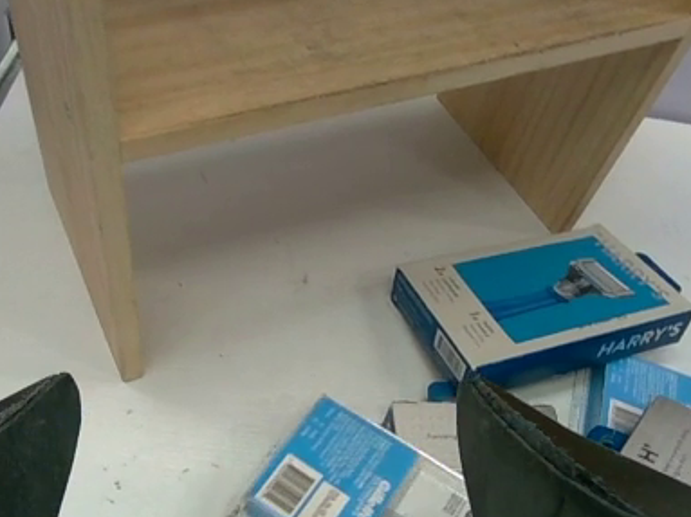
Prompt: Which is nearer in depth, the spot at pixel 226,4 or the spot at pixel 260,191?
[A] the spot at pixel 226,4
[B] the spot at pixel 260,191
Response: [A] the spot at pixel 226,4

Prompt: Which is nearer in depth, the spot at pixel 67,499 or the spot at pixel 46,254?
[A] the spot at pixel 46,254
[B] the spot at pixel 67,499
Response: [B] the spot at pixel 67,499

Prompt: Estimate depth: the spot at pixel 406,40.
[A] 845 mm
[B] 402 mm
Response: [B] 402 mm

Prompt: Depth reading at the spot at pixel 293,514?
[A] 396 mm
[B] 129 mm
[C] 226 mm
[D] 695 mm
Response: [A] 396 mm

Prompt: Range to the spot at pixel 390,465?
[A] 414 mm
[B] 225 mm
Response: [A] 414 mm

